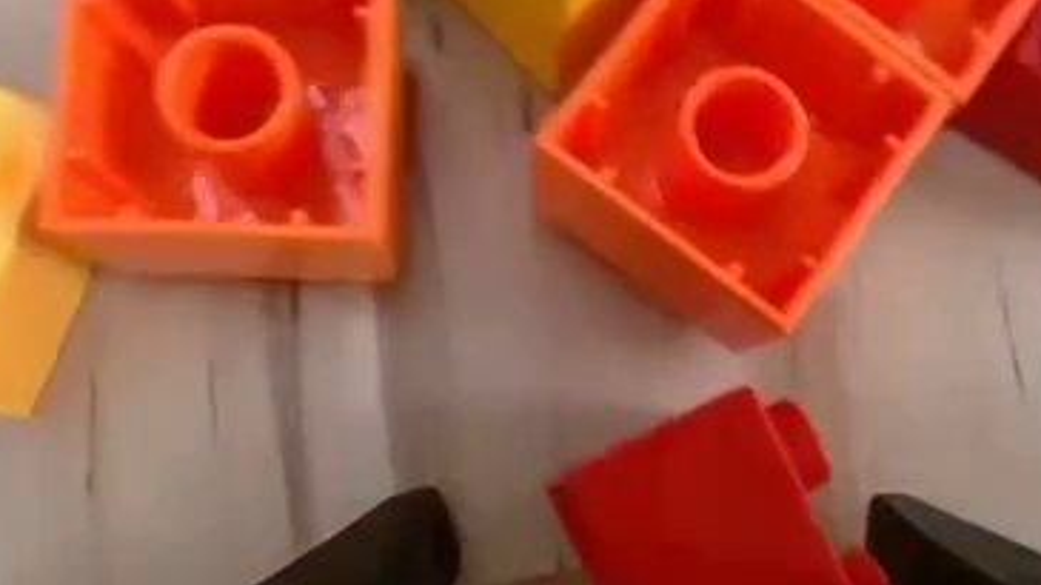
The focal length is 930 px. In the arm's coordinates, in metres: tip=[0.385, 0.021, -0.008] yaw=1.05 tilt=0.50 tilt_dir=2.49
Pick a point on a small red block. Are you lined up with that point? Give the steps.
Small red block: at (725, 583)
Going straight down, the gripper lands at: (666, 529)
Offset right in the image ≈ 0.001 m
Offset up in the image ≈ -0.004 m
Image right, in the arm's axes = (cos(yaw), sin(yaw)) = (cos(1.05), sin(1.05)) = (0.498, 0.867)
Image up, in the arm's axes = (-sin(yaw), cos(yaw)) = (-0.867, 0.498)
Move = offset right × image right + offset up × image up = 0.001 × (0.498, 0.867) + (-0.004) × (-0.867, 0.498) = (0.004, -0.001) m
New position = tip + move = (0.385, 0.021) + (0.004, -0.001) = (0.389, 0.020) m
Distance to move = √(0.004² + (-0.001)²) = 0.004 m
Lined up (within 0.02 m)? 0.004 < 0.02, so yes
